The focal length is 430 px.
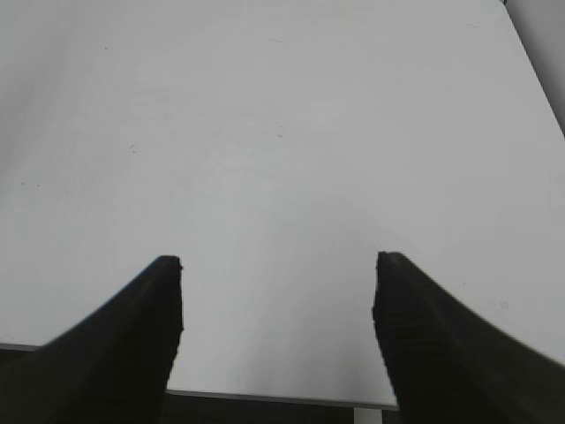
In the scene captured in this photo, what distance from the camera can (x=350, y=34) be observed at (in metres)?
0.545

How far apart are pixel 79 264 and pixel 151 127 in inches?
6.42

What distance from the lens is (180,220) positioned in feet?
1.258

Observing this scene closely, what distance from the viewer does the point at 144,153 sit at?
0.434 m

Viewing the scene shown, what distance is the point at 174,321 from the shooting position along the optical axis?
0.111 metres

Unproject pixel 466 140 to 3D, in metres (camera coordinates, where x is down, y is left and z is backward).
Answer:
(-0.057, -0.186, -0.445)

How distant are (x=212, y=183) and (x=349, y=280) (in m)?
0.157

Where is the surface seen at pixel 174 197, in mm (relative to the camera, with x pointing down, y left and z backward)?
(2, 102, -399)

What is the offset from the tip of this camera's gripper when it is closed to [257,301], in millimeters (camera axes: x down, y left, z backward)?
(57, 20, -217)

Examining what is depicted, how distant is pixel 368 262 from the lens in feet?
1.181

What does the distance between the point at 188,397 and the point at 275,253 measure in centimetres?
12.5

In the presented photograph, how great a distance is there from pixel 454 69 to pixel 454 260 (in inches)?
9.94

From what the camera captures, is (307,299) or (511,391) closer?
(511,391)

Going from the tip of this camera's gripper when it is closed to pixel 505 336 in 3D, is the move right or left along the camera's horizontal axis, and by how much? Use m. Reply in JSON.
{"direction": "right", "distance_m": 0.041}

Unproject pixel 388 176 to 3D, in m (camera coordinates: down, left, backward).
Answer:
(-0.019, -0.100, -0.417)

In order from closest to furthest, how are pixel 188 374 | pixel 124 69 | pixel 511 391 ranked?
pixel 511 391 → pixel 188 374 → pixel 124 69

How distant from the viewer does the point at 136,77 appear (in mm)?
498

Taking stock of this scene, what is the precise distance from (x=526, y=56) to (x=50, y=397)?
1.962 feet

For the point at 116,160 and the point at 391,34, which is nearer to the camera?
the point at 116,160

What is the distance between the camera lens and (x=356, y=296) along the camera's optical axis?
34.2 cm

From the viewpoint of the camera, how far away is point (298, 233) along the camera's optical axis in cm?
37.6

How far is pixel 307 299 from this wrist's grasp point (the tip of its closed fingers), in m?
0.226

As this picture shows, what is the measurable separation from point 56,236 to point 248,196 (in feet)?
0.547

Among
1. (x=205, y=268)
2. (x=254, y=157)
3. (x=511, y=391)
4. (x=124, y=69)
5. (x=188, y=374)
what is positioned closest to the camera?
(x=511, y=391)

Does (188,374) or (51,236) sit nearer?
(188,374)

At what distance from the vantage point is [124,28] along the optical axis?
54.8cm

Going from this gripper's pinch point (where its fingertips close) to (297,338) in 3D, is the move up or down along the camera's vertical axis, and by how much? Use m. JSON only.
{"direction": "down", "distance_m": 0.080}
